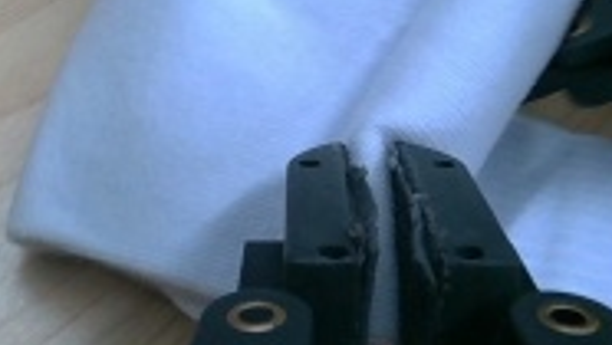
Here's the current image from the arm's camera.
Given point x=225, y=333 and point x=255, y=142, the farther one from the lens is point x=255, y=142.
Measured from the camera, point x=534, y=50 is 0.10 metres away.
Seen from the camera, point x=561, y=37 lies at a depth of 0.11 metres.
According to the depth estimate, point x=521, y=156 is 0.15 metres from the camera.
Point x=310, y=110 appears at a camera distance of 0.10 metres.
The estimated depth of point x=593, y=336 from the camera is 0.07 metres.
